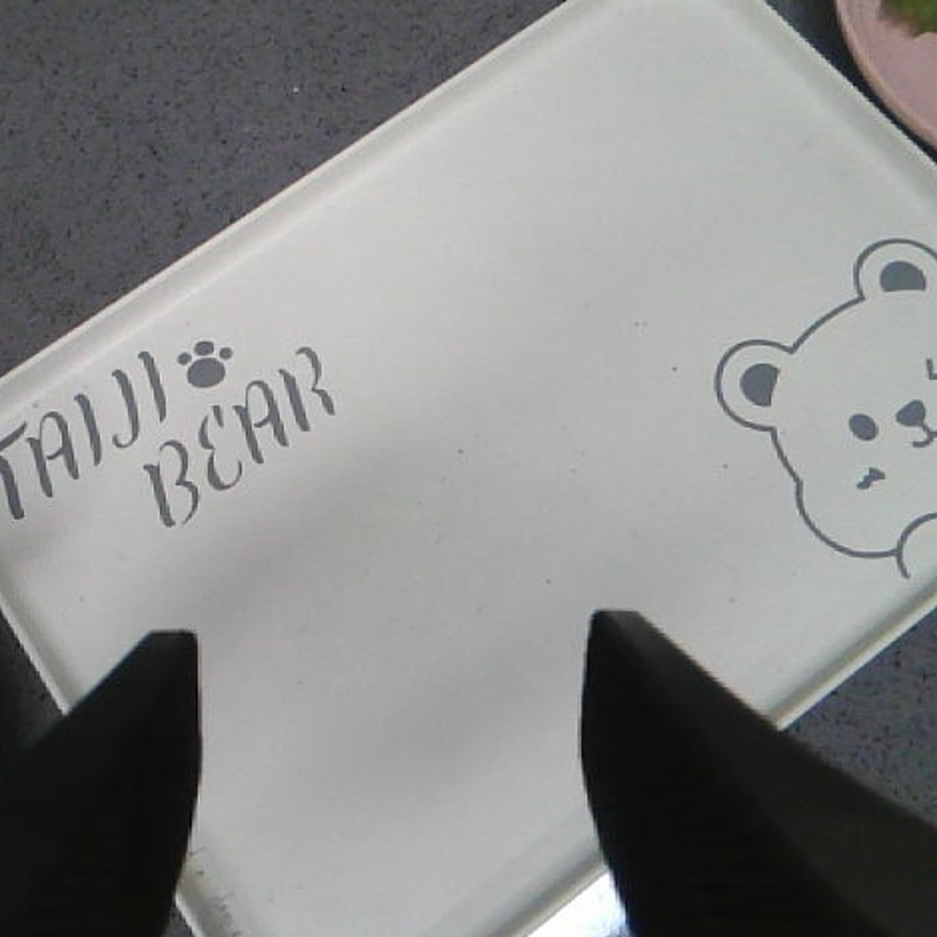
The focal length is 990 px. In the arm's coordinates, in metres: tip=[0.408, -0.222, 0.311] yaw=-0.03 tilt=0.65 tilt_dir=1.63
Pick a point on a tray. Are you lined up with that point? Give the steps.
Tray: at (590, 340)
Where the gripper would land if lowered straight down: (414, 697)
Offset right in the picture ≈ 0.067 m
Offset up in the picture ≈ 0.133 m
Picture right, in the arm's axes = (cos(yaw), sin(yaw)) = (cos(-0.03), sin(-0.03)) = (1.000, -0.030)
Picture up, in the arm's axes = (-sin(yaw), cos(yaw)) = (0.030, 1.000)
Move = offset right * picture right + offset up * picture up = 0.067 * (1.000, -0.030) + 0.133 * (0.030, 1.000) = (0.071, 0.131) m
New position = tip + move = (0.408, -0.222) + (0.071, 0.131) = (0.479, -0.091) m
Distance to move = sqrt(0.071^2 + 0.131^2) = 0.149 m
Lined up (within 0.02 m)? 0.149 >= 0.02, so no
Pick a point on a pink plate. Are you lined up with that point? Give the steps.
Pink plate: at (914, 70)
Where the gripper would land if lowered straight down: (414, 697)
Offset right in the picture ≈ 0.198 m
Offset up in the picture ≈ 0.243 m
Picture right, in the arm's axes = (cos(yaw), sin(yaw)) = (cos(-0.03), sin(-0.03)) = (1.000, -0.030)
Picture up, in the arm's axes = (-sin(yaw), cos(yaw)) = (0.030, 1.000)
Move = offset right * picture right + offset up * picture up = 0.198 * (1.000, -0.030) + 0.243 * (0.030, 1.000) = (0.205, 0.237) m
New position = tip + move = (0.408, -0.222) + (0.205, 0.237) = (0.613, 0.015) m
Distance to move = sqrt(0.205^2 + 0.237^2) = 0.313 m
Lined up (within 0.02 m)? 0.313 >= 0.02, so no
